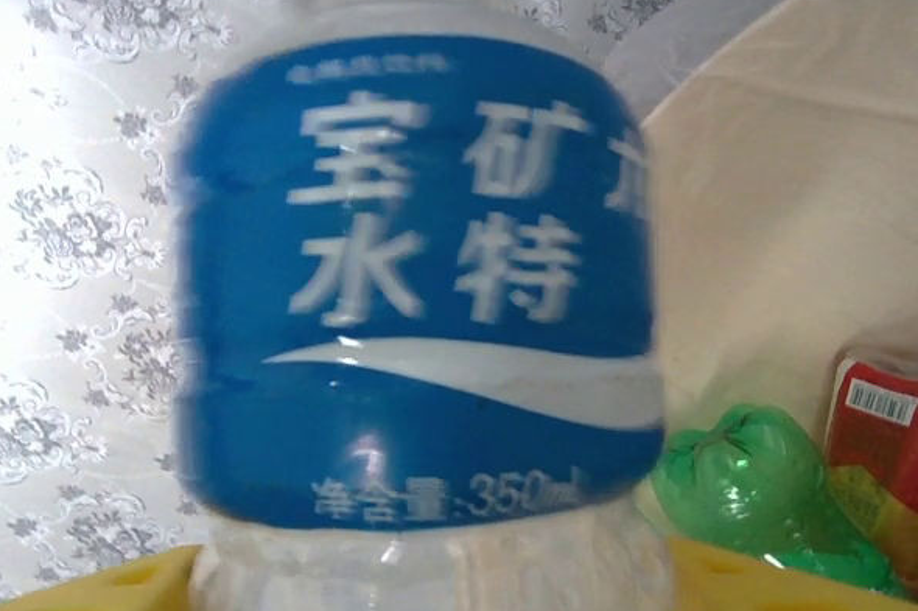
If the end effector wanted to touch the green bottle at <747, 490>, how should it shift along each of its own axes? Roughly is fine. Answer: Shift 12 cm to the right, 8 cm down and 12 cm forward.
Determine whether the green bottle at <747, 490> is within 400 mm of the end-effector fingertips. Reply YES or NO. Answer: YES
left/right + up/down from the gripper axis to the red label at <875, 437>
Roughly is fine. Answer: The in-plane displacement from the gripper axis to the red label at <875, 437> amounts to 18 cm to the right and 7 cm down.
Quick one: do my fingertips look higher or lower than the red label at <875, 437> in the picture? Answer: The fingertips are lower in the picture.
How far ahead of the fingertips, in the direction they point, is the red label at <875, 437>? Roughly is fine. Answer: Looks like 13 cm.
